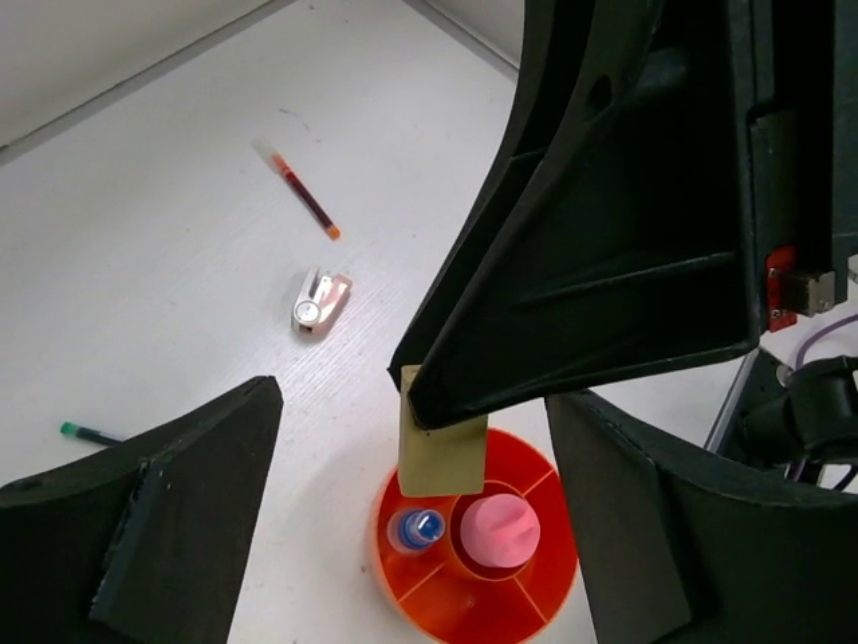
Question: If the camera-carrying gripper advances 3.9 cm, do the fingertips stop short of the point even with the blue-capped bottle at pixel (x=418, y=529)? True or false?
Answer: false

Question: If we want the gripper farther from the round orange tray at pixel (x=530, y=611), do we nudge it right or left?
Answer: left

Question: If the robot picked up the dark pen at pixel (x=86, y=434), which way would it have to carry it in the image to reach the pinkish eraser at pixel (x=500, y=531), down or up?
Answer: down

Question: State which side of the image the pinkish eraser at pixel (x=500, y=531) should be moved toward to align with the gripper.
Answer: left

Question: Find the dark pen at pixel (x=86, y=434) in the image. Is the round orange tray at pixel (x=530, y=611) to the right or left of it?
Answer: right

